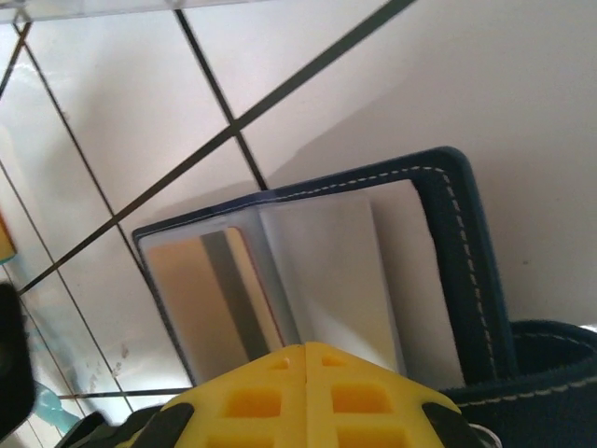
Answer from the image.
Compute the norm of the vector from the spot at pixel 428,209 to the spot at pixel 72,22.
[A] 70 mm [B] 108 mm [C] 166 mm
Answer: C
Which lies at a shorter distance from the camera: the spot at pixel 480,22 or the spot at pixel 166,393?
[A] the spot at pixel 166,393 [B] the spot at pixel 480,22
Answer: B
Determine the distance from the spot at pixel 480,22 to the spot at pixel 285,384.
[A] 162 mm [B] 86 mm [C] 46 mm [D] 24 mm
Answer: B
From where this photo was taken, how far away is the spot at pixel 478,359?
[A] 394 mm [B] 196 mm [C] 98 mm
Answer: C
